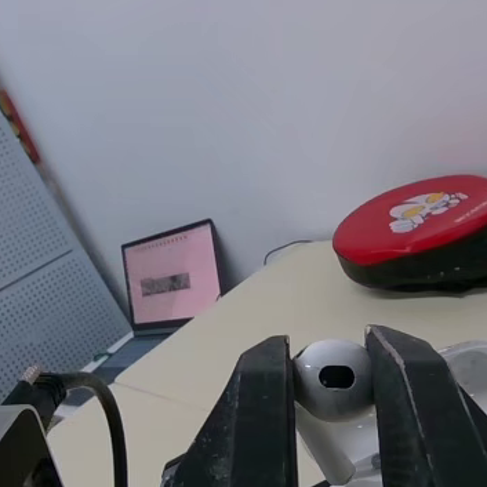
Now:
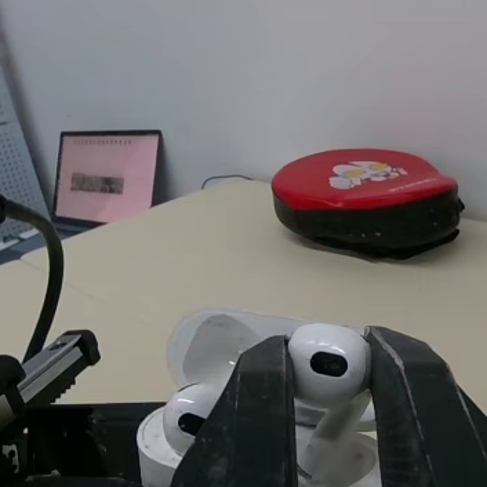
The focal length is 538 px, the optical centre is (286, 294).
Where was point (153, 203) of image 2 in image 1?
[222, 291]
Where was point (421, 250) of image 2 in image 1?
out of view
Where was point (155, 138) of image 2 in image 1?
[207, 227]
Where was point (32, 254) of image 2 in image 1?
[123, 374]
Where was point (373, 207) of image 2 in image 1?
[444, 243]
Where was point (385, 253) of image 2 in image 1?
[470, 284]
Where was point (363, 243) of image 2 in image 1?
[444, 280]
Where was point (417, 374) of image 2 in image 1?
on the gripper
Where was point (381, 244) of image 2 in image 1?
[463, 278]
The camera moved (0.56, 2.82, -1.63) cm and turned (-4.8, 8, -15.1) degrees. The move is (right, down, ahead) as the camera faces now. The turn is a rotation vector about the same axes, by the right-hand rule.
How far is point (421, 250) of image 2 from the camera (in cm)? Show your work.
In image 1: out of view, so can't triangulate
Depth ~ 60.2 cm
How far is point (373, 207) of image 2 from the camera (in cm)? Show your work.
In image 1: (444, 243)
Lens distortion: small
Without the rotation = (444, 243) rotated by (4.8, -8, 15.1) degrees = (380, 232)
Parallax in y = 232 - 207 = 25 px
Pixels from centre = 232 - 294 = -62 px
Depth = (focal length * move down - pixels from centre * move ahead) / parallax = (538 * 2.82 - (-62) * (-1.63)) / 25 = (1517.16 - 101.06) / 25 = 1416.1 / 25 = 56.6 cm
